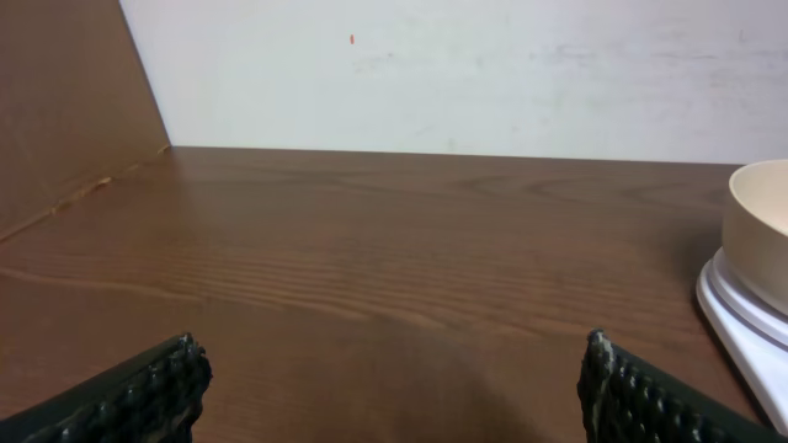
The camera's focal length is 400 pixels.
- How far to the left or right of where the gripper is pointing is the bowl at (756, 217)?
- right 221 mm
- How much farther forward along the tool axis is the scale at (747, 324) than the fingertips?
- 143 mm
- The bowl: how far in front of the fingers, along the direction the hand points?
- 150 mm
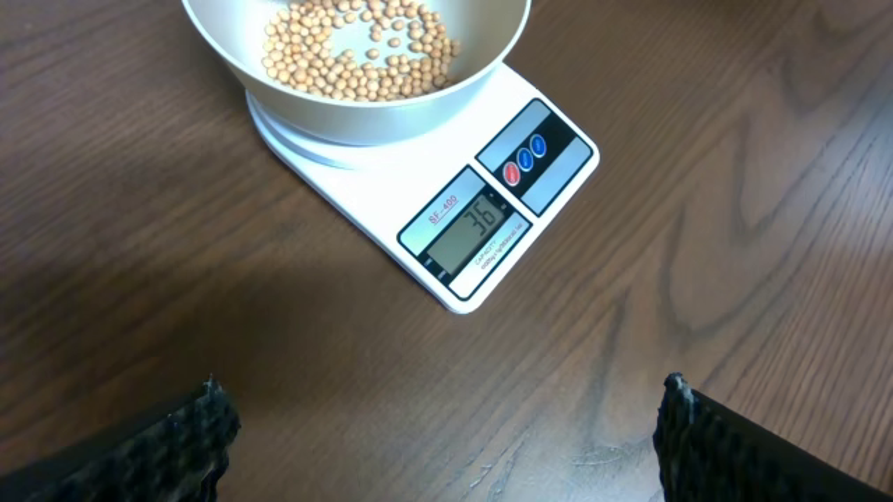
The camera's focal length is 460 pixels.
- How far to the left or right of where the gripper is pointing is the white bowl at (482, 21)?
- right 18 mm
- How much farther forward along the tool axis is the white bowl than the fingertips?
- 221 mm
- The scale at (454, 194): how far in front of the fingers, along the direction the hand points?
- 190 mm
